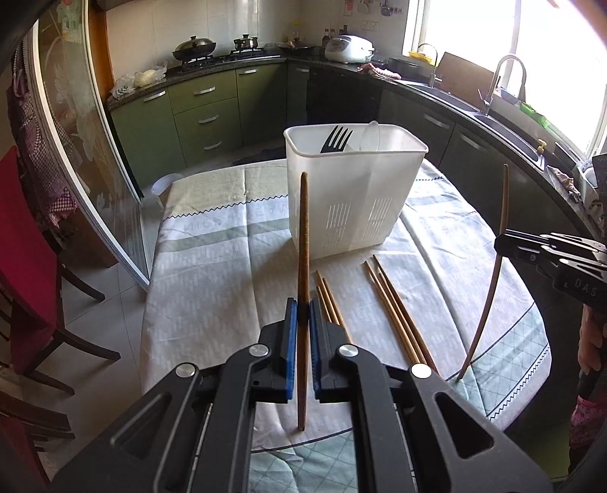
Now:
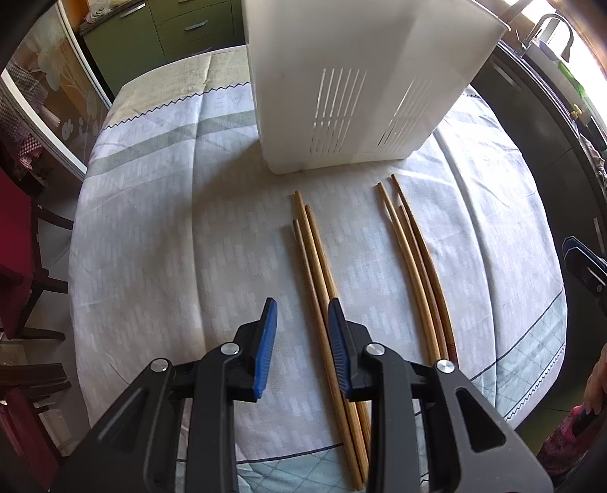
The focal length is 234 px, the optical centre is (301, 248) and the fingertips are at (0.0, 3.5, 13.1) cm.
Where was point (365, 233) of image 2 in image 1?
[359, 291]
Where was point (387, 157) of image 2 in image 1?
[369, 244]
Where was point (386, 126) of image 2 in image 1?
[365, 226]
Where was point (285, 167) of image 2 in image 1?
[310, 256]
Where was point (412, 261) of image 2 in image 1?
[389, 304]
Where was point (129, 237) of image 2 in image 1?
[206, 296]
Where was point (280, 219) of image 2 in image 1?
[308, 287]
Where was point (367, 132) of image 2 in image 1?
[355, 231]
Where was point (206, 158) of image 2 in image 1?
[257, 250]
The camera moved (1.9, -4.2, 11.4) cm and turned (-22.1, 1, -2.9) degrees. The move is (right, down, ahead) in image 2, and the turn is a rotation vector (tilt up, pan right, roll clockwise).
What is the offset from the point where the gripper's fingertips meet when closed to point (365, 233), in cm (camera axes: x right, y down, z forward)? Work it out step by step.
Same point in image 1: (359, 291)
Lens distortion: too large to triangulate
Depth ≈ 16.9 cm
Right of the camera ≈ 4.8 cm
Down from the camera ≈ -1.1 cm
Offset = (right, down, depth) - fingertips = (4.8, -1.1, 16.9) - (0.0, 3.5, 13.1) = (4.8, -4.6, 3.8) cm
Would closing now pinch that exact spot? no
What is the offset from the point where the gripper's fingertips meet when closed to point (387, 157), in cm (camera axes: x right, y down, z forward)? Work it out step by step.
Same point in image 1: (369, 244)
Lens distortion: too large to triangulate
Depth ≈ 18.3 cm
Right of the camera ≈ 7.5 cm
Down from the camera ≈ -7.9 cm
Offset = (right, down, depth) - fingertips = (7.5, -7.9, 18.3) - (0.0, 3.5, 13.1) = (7.5, -11.4, 5.2) cm
Would closing now pinch that exact spot? no
